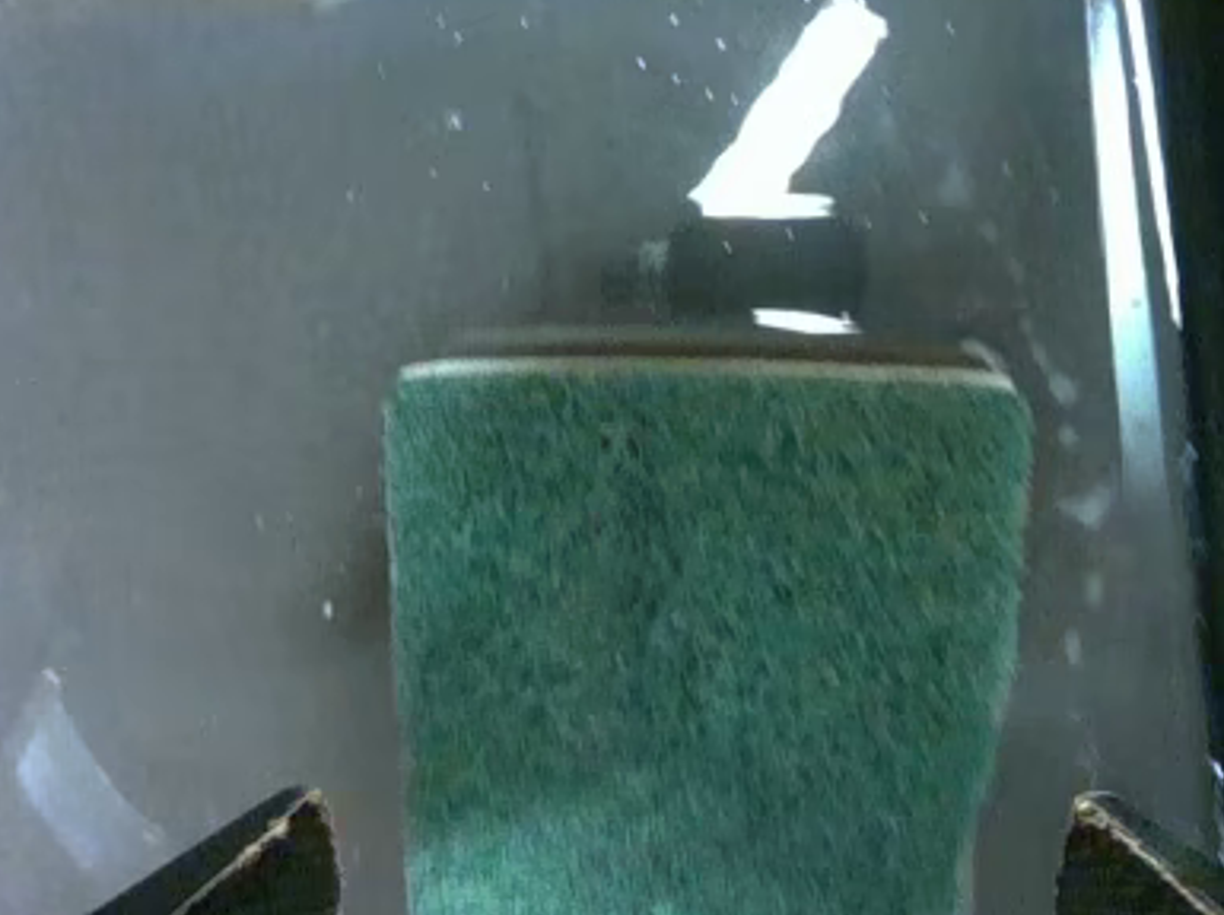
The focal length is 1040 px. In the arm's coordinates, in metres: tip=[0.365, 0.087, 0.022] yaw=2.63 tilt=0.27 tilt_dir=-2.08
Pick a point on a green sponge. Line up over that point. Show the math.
Green sponge: pixel (707, 538)
Going straight down, the gripper lands at: (691, 847)
Error right in the picture ~ 0.001 m
Error up in the picture ~ 0.031 m
Picture right, in the arm's axes = (cos(yaw), sin(yaw)) = (cos(2.63), sin(2.63)) = (-0.872, 0.490)
Picture up, in the arm's axes = (-sin(yaw), cos(yaw)) = (-0.490, -0.872)
Move = error right * picture right + error up * picture up = 0.001 * (-0.872, 0.490) + 0.031 * (-0.490, -0.872) = (-0.016, -0.027) m
Goal = tip + move = (0.365, 0.087) + (-0.016, -0.027) = (0.349, 0.060) m
Length of the move = sqrt((-0.016)**2 + (-0.027)**2) = 0.031 m
Lined up to begin with (within 0.02 m)? 0.031 >= 0.02, so no
